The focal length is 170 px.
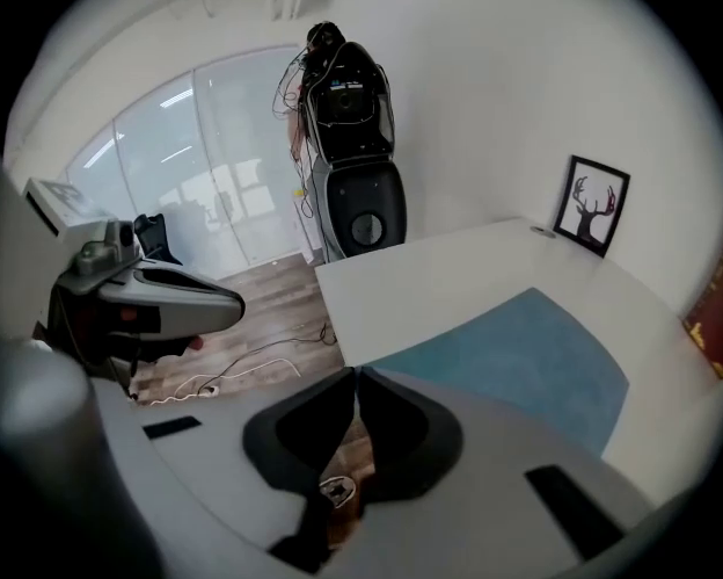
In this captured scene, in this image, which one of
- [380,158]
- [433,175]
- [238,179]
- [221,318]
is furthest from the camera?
[238,179]

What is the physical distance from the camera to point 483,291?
0.175 meters

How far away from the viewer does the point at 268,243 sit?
205.0cm

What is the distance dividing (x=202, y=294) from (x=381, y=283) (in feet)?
0.560

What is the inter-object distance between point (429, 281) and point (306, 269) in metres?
1.834

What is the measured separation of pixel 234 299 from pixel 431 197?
0.842 metres

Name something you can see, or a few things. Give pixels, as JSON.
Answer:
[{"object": "stand", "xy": [353, 117]}]

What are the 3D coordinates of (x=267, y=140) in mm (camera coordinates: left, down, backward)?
(1029, -1613, -1415)

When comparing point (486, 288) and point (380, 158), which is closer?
point (486, 288)

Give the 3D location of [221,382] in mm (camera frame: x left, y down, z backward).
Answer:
(1052, 709, -1030)

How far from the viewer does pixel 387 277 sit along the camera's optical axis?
214mm

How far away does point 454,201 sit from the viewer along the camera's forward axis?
0.596 meters

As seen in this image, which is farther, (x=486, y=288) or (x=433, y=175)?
(x=433, y=175)

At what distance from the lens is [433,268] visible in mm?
223

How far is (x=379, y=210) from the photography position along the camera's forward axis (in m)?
0.670

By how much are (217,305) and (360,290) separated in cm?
13.9

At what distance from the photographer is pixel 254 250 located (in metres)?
2.051

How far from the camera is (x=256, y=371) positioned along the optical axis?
107.8cm
